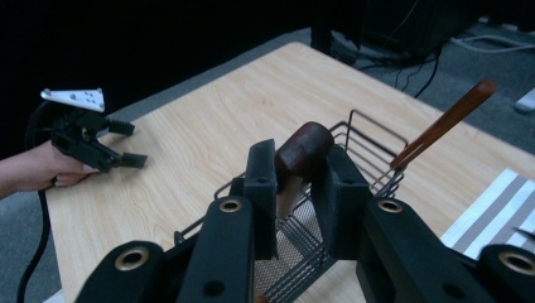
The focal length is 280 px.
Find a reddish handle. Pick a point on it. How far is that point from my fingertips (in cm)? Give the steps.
Where the fingertips would meet: pixel (288, 167), depth: about 11.2 cm
Reddish handle: pixel (444, 124), depth: about 19.5 cm
Forward = object depth - fingertip depth = 19.5 - 11.2 = 8.3 cm
Right of the fingertips: about 11.8 cm
Down from the fingertips: about -2.6 cm
Straight-line distance = sqrt(forward^2 + right^2 + down^2) = sqrt(8.3^2 + 11.8^2 + (-2.6)^2) = 14.7 cm
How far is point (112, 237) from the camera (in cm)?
37.9
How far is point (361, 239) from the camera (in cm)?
7.6
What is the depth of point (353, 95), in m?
0.521
